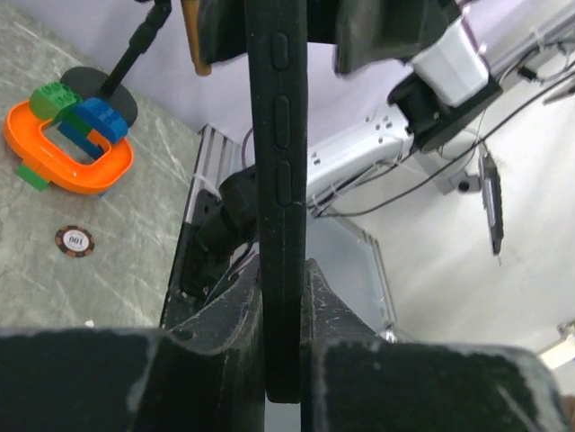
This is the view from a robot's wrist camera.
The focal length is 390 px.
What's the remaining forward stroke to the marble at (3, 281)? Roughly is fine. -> Around 4 in.
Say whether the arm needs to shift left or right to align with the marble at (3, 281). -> Left.
